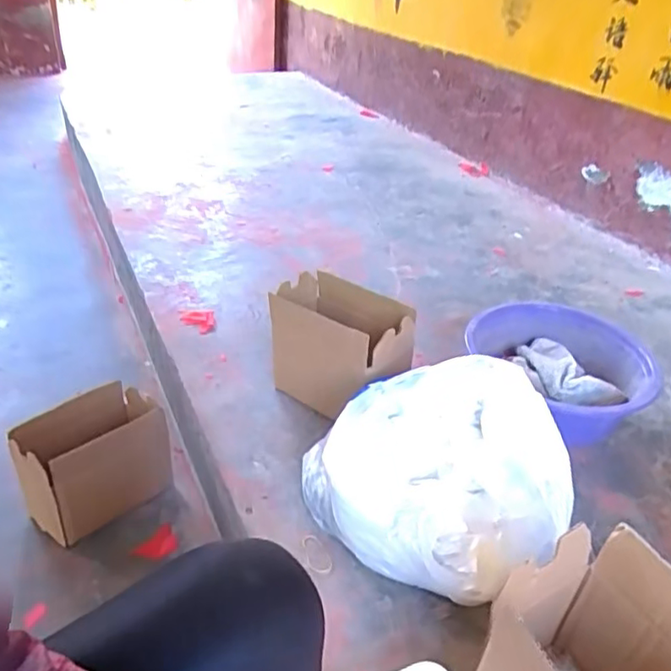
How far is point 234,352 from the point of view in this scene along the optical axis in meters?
1.07

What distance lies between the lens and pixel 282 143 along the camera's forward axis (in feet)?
7.00

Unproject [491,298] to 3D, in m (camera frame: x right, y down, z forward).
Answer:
(0.327, -0.077, 1.246)

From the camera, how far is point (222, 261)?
1379mm

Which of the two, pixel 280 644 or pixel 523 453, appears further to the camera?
pixel 523 453

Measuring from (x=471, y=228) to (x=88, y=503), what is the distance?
1140 millimetres

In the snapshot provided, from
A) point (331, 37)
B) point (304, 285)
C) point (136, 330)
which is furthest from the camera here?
point (331, 37)

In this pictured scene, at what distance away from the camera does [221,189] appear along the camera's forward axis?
1.77 m

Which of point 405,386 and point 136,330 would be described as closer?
point 405,386

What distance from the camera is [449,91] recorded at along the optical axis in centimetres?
190.6

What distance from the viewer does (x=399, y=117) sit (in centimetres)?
217.6

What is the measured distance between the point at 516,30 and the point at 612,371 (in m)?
1.09

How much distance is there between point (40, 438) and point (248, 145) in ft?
4.94

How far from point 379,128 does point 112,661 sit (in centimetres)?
208.7

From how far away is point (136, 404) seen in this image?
100.7cm

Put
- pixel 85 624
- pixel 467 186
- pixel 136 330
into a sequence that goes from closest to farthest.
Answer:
pixel 85 624, pixel 136 330, pixel 467 186

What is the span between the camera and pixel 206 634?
15.29 inches

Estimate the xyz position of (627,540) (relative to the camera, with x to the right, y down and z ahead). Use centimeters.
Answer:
(25.1, 17.6, 51.2)

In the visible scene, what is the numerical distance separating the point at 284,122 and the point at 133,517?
69.31 inches

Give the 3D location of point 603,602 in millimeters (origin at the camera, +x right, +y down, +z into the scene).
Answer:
(251, 250, 556)

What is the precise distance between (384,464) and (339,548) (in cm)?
13.2

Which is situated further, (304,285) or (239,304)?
(239,304)

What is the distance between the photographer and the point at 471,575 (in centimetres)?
58.0
